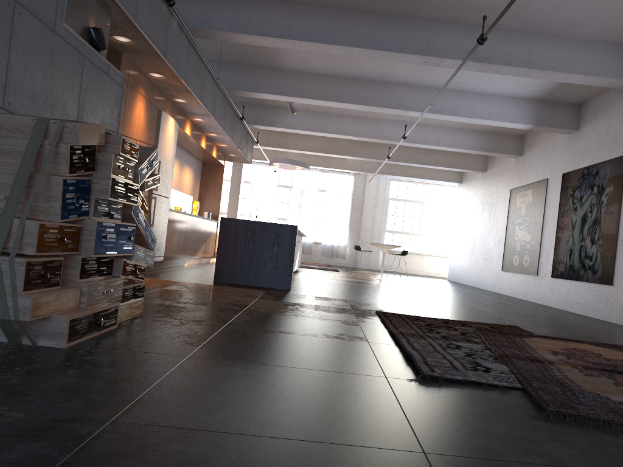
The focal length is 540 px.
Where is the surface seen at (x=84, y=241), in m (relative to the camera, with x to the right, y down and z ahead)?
(-1.50, -0.03, 3.24)

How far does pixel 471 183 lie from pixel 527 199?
206 inches

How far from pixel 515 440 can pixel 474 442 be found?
0.20 m

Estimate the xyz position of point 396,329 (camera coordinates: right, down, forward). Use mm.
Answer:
(559, 763, 4858)

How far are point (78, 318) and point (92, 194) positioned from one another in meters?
0.78

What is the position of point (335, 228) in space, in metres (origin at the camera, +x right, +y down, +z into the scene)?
(0.04, -0.68, 21.63)

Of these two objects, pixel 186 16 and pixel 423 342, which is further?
pixel 186 16

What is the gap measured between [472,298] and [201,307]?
6.79 metres

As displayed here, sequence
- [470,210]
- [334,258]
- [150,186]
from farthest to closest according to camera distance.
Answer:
[334,258]
[470,210]
[150,186]

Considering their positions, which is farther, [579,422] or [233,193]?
[233,193]

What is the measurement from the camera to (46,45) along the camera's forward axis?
151 inches

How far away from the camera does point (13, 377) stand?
2250mm

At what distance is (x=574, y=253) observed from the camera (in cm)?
1002

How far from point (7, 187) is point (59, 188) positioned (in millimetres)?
281

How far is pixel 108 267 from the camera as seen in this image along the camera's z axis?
3.63 m

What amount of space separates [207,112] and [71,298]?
6498 millimetres

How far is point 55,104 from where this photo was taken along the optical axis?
159 inches

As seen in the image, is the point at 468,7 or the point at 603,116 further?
the point at 603,116

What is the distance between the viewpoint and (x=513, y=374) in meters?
3.36

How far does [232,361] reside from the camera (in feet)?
9.76

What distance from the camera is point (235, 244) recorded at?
7930 millimetres

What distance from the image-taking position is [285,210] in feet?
71.4

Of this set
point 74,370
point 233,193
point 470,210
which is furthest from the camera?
point 233,193
